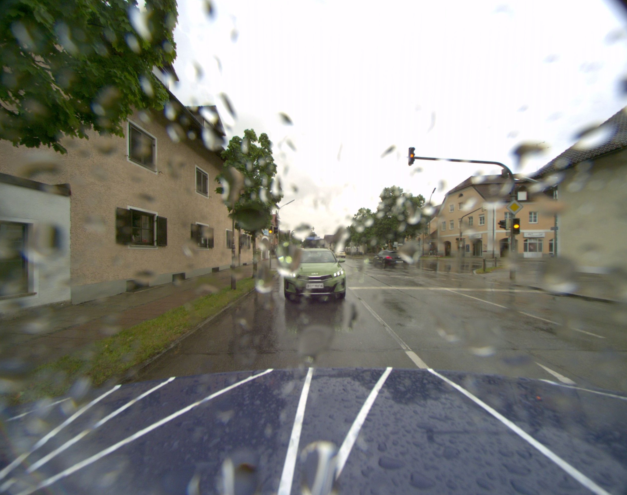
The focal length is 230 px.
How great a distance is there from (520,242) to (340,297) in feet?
126

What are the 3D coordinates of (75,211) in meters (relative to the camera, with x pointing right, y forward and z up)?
(-6.19, 5.98, 0.93)

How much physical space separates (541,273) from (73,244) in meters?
21.9

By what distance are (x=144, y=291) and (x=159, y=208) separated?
3.21 meters

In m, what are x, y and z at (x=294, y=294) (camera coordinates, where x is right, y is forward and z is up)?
(-0.52, 6.13, -1.25)

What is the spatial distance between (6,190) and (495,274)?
2062 centimetres

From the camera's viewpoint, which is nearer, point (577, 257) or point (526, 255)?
point (577, 257)

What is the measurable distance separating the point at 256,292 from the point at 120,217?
4.96m

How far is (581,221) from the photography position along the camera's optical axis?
13.2 meters

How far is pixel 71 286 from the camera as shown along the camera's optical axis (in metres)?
5.87

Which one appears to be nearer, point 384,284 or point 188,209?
point 384,284

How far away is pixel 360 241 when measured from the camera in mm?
60764

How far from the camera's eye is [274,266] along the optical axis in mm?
19294

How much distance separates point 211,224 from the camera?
13.3m

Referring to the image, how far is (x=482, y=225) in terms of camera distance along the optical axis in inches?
1371

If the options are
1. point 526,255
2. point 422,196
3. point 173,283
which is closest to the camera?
point 173,283

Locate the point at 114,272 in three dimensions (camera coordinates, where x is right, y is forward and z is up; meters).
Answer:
(-6.16, 7.11, -0.79)

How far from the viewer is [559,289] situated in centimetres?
892

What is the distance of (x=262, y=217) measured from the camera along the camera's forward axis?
985 centimetres

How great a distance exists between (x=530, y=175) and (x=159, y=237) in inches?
844

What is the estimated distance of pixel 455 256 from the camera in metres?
40.6

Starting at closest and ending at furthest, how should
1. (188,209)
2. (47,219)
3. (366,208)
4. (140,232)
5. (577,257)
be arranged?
(47,219) < (140,232) < (188,209) < (577,257) < (366,208)

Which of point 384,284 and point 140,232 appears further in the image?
point 384,284
